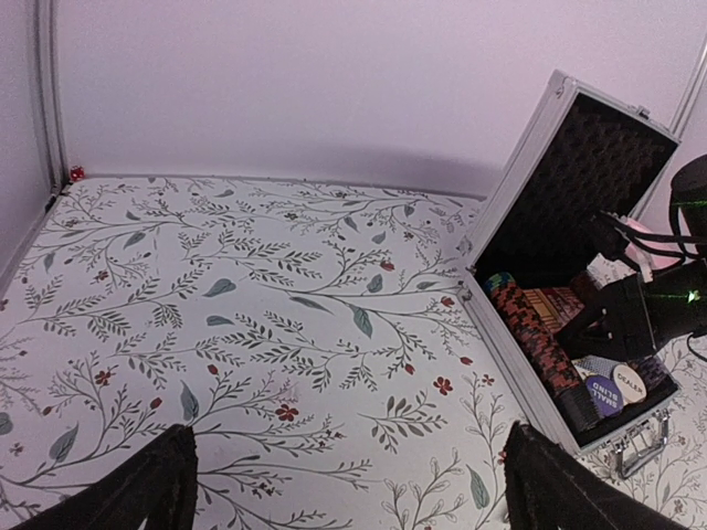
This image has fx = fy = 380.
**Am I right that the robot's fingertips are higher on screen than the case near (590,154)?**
No.

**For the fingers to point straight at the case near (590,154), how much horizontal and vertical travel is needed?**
The offset is 22.3cm right and 5.0cm up.

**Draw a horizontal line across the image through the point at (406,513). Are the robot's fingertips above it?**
Yes.

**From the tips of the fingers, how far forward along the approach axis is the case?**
That'd be 24.6cm.

